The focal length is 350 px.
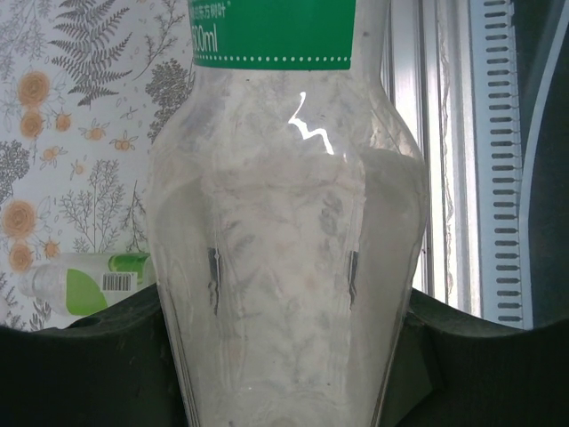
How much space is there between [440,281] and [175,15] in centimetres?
37.8

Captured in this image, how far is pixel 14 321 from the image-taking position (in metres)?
0.368

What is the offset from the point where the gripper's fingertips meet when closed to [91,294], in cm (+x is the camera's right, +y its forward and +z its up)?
(-16.3, 14.5, -5.0)

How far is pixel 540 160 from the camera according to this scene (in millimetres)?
305

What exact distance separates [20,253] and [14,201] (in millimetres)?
57

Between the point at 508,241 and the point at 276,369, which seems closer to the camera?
the point at 276,369

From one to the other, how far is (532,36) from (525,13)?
0.073ft

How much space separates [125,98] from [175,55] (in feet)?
0.230

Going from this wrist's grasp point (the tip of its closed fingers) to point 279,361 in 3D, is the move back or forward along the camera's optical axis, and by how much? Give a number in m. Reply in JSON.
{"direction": "back", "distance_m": 0.077}

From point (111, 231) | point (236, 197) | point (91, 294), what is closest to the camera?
point (236, 197)

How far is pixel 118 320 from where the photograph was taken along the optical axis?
7.6 cm

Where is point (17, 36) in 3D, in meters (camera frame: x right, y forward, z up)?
(-0.304, 0.397, 0.205)

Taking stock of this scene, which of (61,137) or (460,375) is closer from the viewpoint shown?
(460,375)

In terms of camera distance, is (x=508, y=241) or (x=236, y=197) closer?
(x=236, y=197)

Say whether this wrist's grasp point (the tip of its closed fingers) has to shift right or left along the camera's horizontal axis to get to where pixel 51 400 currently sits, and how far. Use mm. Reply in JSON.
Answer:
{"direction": "left", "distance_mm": 34}

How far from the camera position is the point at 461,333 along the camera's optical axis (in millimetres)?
61

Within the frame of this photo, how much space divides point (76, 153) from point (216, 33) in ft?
1.234

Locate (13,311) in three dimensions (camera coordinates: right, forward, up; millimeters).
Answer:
(-286, 369, -104)

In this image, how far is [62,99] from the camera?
382 millimetres

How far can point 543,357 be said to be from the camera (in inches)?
1.47

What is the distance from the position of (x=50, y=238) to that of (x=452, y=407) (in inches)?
16.41

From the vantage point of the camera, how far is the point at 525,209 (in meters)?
0.304

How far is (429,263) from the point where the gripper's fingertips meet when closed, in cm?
21.2

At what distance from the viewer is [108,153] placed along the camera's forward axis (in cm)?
36.8

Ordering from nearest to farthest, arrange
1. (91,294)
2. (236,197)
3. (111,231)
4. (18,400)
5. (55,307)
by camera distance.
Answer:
(18,400) < (236,197) < (91,294) < (55,307) < (111,231)

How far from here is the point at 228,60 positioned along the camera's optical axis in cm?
6.3

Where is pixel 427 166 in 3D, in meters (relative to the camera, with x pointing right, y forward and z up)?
(0.134, 0.319, 0.044)
